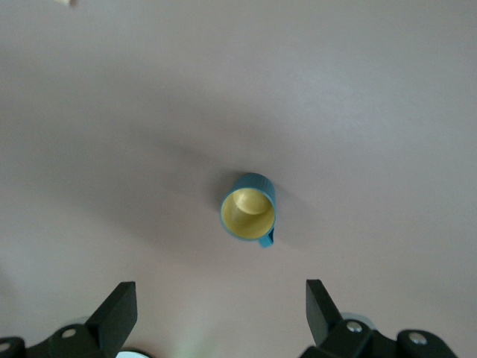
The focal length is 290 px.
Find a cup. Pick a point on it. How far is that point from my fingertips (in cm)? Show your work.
Where the fingertips would meet: pixel (221, 285), depth ≈ 16.4 cm
Cup: pixel (249, 205), depth ≈ 50.1 cm
Forward = object depth − fingertip depth = 50.1 − 16.4 = 33.7 cm
Right of the fingertips ≈ 2.6 cm
Down from the fingertips ≈ -1.6 cm
Distance = √(forward² + right² + down²) = √(33.7² + 2.6² + (-1.6)²) = 33.8 cm
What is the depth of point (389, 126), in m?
0.441
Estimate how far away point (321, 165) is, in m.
0.470
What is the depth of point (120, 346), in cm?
12.8
